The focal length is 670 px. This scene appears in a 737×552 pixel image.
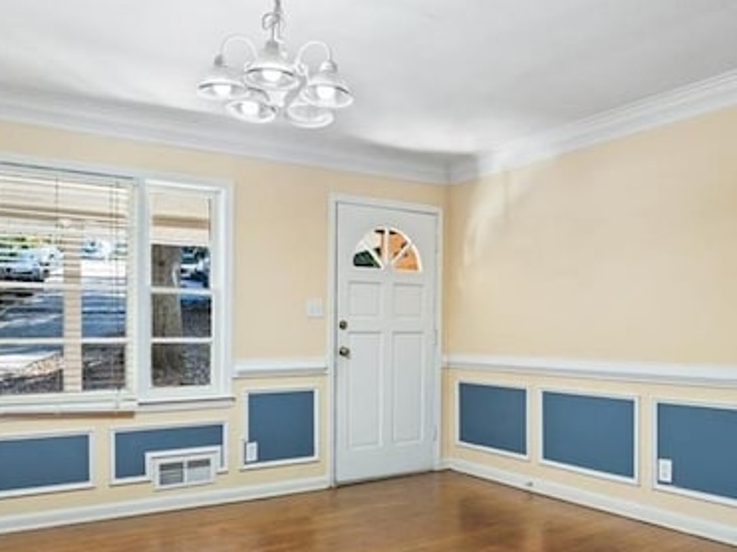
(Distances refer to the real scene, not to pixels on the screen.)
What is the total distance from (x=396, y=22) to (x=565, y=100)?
1453 mm

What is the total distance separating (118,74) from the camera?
139 inches

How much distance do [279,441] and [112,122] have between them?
2.34m

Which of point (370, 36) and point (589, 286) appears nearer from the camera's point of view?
point (370, 36)

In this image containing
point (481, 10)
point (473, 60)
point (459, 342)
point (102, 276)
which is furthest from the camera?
point (459, 342)

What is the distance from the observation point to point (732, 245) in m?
3.63

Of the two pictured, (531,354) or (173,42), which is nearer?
(173,42)

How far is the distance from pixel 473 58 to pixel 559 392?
230 cm

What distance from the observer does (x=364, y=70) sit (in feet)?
11.5

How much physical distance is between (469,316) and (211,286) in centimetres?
202

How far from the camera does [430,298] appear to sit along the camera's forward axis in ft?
17.7

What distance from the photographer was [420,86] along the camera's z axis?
3.75 metres

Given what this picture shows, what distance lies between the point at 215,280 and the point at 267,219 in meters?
0.56

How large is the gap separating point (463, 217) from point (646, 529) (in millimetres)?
2641

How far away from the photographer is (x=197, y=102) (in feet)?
13.0

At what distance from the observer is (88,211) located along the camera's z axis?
4.07m

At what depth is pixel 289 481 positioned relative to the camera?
460 cm

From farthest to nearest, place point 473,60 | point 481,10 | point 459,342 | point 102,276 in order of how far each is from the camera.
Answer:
point 459,342, point 102,276, point 473,60, point 481,10

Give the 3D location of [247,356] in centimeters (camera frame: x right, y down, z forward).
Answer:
(-83, 55, 450)

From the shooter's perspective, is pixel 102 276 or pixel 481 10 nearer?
pixel 481 10

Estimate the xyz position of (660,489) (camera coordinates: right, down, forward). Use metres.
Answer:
(1.71, 1.26, 3.87)

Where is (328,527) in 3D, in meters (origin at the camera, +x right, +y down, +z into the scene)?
(-0.23, 1.46, 3.78)

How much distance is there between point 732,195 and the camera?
3.65 m
